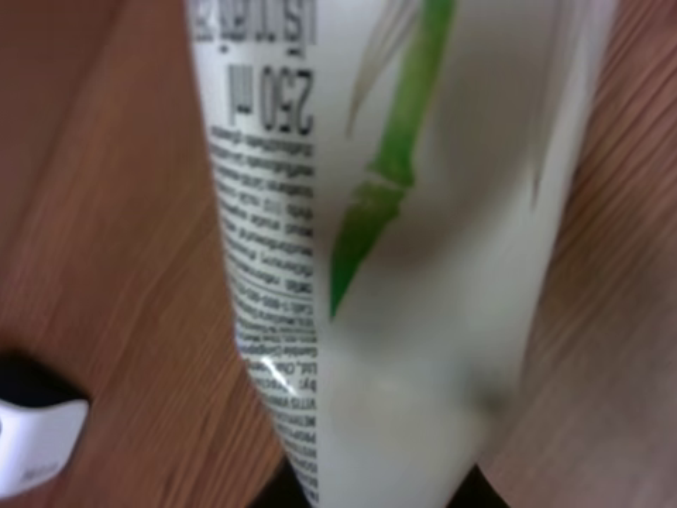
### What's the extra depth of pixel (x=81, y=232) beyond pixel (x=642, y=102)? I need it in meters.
Around 0.158 m.

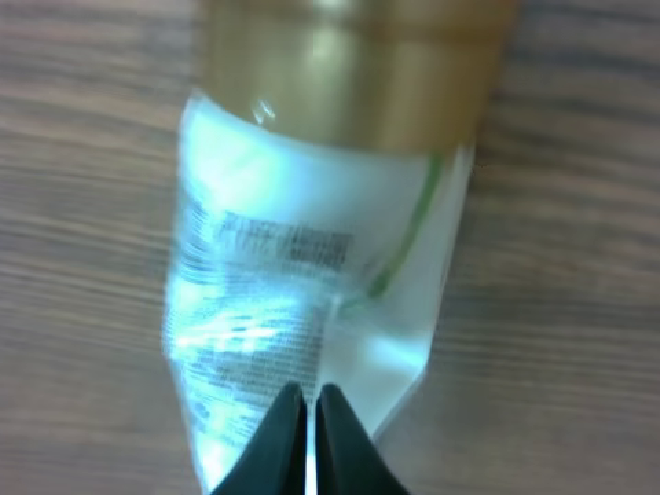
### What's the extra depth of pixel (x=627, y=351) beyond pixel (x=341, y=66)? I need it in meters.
Around 0.034 m.

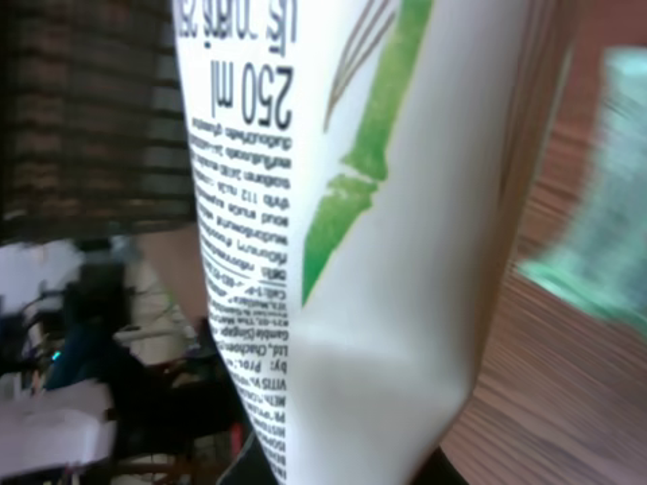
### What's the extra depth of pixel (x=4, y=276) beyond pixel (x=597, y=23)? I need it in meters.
Around 2.531 m.

